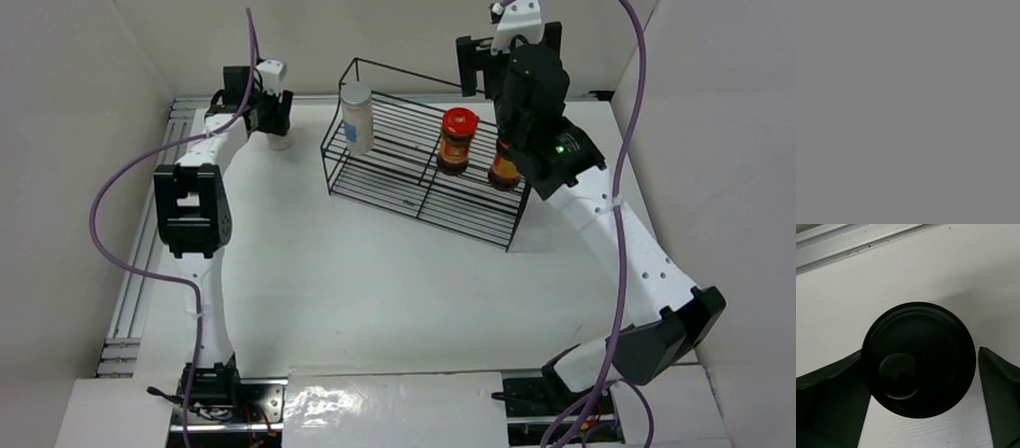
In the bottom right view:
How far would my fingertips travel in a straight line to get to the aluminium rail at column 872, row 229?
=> 16.0 centimetres
